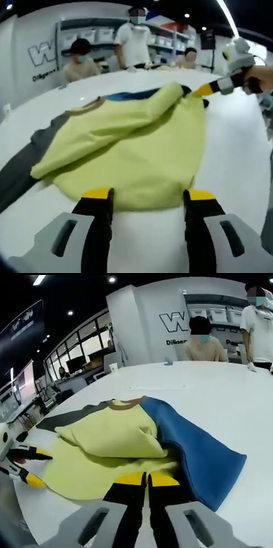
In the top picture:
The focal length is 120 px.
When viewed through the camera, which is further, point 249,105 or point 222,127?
point 249,105

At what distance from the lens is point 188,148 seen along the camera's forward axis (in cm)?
17.8

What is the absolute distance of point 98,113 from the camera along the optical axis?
288 millimetres

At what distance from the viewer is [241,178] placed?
0.12 meters

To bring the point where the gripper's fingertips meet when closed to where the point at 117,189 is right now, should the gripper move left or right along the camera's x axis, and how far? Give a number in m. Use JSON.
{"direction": "left", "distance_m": 0.031}

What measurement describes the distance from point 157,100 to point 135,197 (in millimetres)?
176

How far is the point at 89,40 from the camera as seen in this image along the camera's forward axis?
1522 mm

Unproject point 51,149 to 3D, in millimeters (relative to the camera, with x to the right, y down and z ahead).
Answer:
(-157, 23, 183)

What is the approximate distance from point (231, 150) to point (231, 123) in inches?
4.72

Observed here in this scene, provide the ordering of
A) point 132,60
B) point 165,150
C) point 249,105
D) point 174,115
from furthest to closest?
1. point 132,60
2. point 249,105
3. point 174,115
4. point 165,150

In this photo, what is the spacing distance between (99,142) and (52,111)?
316 mm

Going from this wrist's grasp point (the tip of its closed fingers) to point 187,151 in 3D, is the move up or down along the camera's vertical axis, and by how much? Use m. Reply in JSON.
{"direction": "up", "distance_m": 0.027}

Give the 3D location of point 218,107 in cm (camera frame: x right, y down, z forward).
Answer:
(26.8, -9.8, 32.3)

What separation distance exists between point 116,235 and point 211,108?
37.6cm

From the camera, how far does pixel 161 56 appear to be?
268.8cm

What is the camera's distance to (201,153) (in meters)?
0.17

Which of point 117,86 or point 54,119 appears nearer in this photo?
point 54,119

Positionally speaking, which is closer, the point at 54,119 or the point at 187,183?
the point at 187,183

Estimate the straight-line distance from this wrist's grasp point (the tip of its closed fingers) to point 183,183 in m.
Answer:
0.05

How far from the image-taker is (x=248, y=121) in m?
0.25

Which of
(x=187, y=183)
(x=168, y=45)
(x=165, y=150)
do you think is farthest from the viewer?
(x=168, y=45)

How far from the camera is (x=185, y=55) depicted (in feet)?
5.57

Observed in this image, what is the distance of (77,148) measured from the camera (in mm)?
162

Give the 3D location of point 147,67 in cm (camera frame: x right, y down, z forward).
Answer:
(9.3, -69.1, 108.1)

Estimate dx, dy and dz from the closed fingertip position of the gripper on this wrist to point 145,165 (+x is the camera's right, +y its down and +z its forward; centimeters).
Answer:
(0.4, -1.1, 3.5)

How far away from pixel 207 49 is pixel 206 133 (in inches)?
84.23

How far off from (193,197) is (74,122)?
10.86 inches
